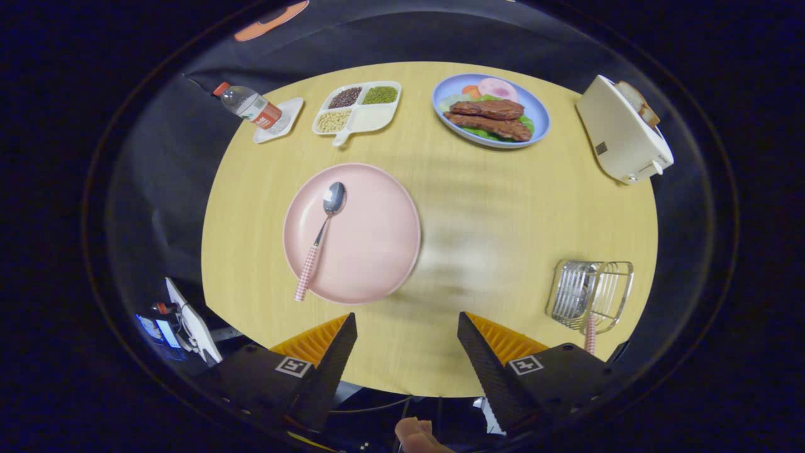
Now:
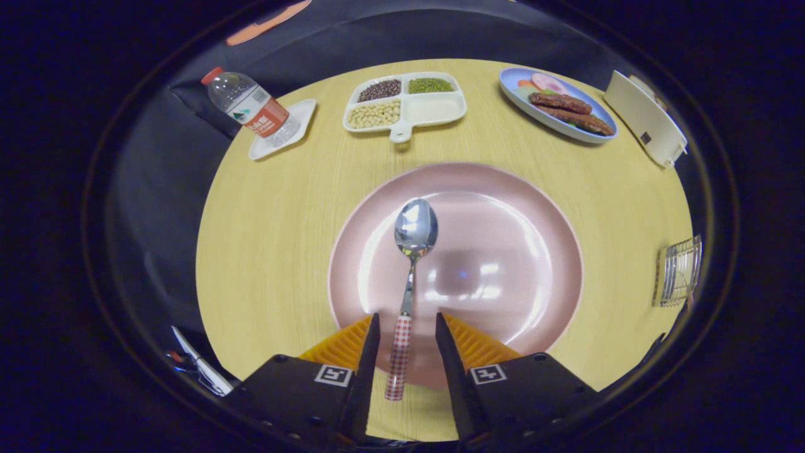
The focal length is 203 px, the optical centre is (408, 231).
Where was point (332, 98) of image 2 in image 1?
[316, 97]
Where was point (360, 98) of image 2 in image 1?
[330, 103]
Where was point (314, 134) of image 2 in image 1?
[297, 129]
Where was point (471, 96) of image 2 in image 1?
[409, 104]
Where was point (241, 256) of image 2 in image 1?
[240, 209]
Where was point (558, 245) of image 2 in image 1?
[410, 222]
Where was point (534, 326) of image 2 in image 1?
[385, 274]
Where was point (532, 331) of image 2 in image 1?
[382, 277]
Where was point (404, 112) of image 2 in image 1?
[349, 121]
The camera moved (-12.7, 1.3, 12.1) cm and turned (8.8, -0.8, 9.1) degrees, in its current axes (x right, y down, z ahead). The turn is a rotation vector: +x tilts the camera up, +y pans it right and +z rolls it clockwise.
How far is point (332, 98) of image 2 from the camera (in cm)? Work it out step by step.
Same point in image 1: (316, 97)
Lens distortion: too large to triangulate
Estimated depth ~ 28.3 cm
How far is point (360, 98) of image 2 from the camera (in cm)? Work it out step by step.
Same point in image 1: (330, 103)
Lens distortion: too large to triangulate
Estimated depth ~ 24.7 cm
